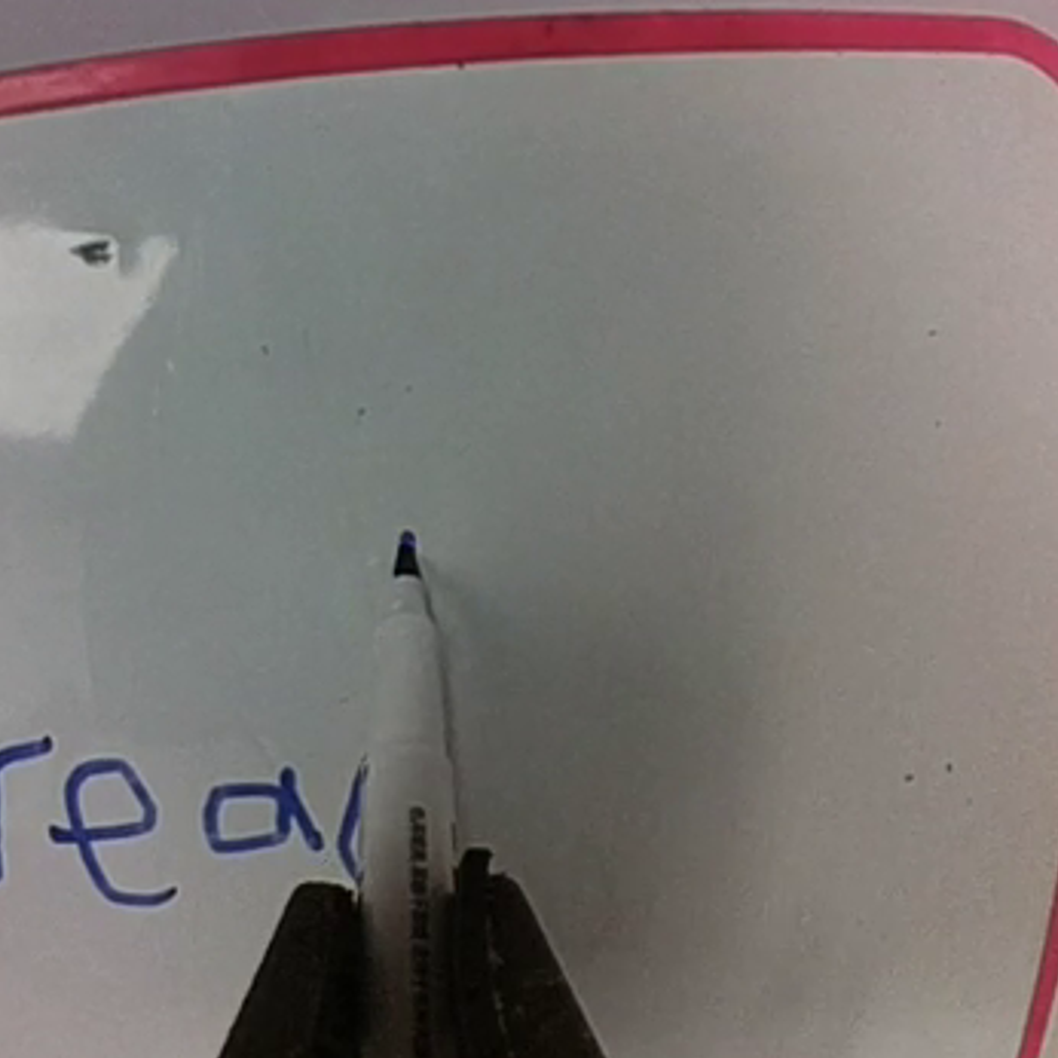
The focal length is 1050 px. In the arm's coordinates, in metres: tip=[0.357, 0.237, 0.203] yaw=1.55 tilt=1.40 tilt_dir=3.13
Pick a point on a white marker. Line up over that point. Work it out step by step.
White marker: pixel (408, 732)
Spot straight below the gripper: (423, 925)
Error right in the picture ≈ -0.001 m
Error up in the picture ≈ 0.022 m
Picture right, in the arm's axes = (cos(yaw), sin(yaw)) = (cos(1.55), sin(1.55)) = (0.021, 1.000)
Picture up, in the arm's axes = (-sin(yaw), cos(yaw)) = (-1.000, 0.021)
Move = error right · picture right + error up · picture up = -0.001 · (0.021, 1.000) + 0.022 · (-1.000, 0.021) = (-0.022, -0.001) m
Target = tip + move = (0.357, 0.237) + (-0.022, -0.001) = (0.335, 0.236) m
Distance to move = √((-0.022)² + (-0.001)²) = 0.022 m
Lined up already (within 0.02 m)? 0.022 ≥ 0.02, so no
